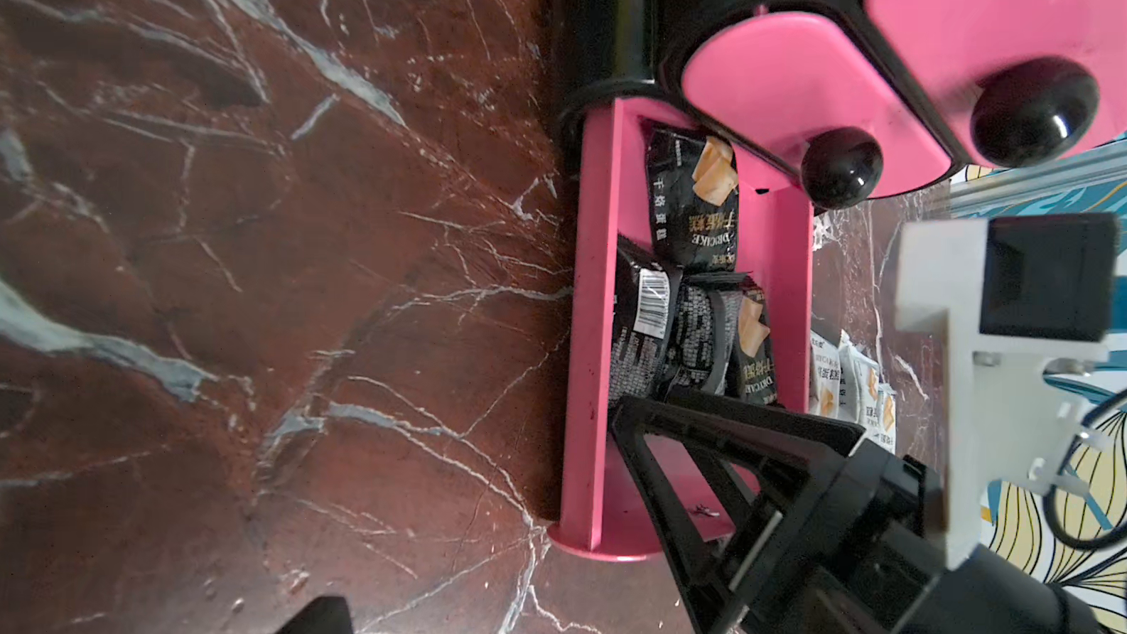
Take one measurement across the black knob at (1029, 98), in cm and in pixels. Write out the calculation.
Real size ≈ 3.0 cm
Edge pixels: (1017, 66), (1053, 159)
Apparent size = √((1053 - 1017)² + (159 - 66)²) = 100 px
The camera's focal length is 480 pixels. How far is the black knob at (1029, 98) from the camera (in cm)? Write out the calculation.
Distance from the camera = focal length × real size / apparent size = 480 × 3.0 / 100 = 14.4 cm
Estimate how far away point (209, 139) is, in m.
0.14
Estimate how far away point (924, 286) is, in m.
0.14
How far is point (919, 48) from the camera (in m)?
0.14
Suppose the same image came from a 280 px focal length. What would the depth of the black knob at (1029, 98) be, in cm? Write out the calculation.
Distance from the camera = focal length × real size / apparent size = 280 × 3.0 / 100 = 8.4 cm
